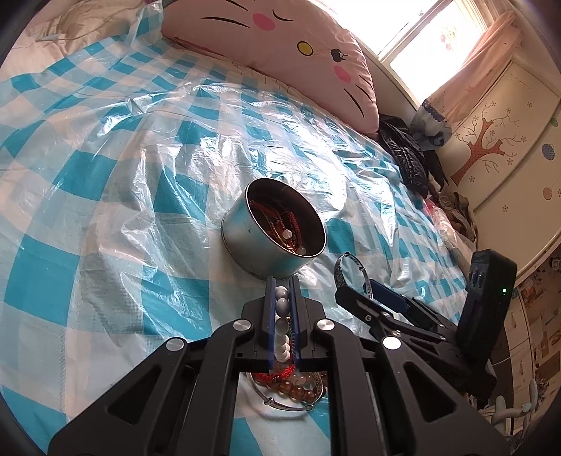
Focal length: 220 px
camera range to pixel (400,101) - 106 cm
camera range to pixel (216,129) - 30 cm
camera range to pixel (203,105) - 35 cm
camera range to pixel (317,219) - 24 cm
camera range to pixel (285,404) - 12 cm
